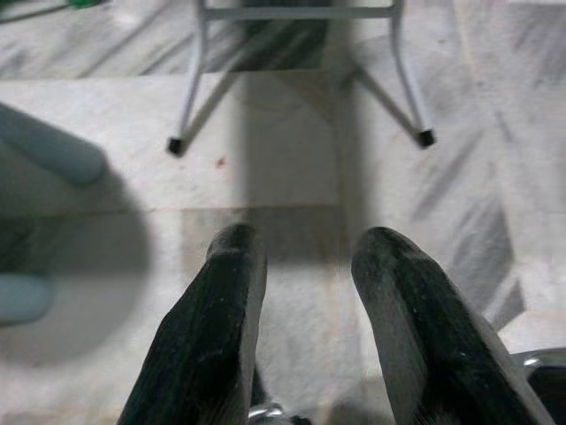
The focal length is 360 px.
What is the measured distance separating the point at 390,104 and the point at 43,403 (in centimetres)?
84.5

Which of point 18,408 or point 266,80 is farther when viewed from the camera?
point 266,80

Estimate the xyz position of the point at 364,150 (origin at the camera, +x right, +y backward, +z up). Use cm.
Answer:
(15.8, -73.0, 12.9)

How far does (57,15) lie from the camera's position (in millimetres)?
785

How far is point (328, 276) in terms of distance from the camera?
2.188 feet

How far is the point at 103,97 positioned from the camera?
0.738 meters

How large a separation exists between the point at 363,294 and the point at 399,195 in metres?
0.646

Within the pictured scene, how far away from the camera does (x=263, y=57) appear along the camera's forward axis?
0.803 metres

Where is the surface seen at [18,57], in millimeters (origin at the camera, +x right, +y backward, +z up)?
(-577, -765, 334)

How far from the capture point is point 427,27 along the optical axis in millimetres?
798

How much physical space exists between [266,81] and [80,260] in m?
0.537

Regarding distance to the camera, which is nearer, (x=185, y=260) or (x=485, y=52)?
(x=185, y=260)

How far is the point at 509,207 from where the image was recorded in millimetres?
713

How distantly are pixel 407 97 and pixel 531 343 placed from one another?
0.533 m

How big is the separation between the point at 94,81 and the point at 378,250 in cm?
83.8

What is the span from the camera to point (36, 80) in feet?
2.477

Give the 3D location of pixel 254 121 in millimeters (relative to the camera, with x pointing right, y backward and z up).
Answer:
(-69, -754, 193)

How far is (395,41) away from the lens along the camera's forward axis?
66.9 cm

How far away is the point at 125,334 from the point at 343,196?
0.476 metres

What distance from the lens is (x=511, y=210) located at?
71.2cm
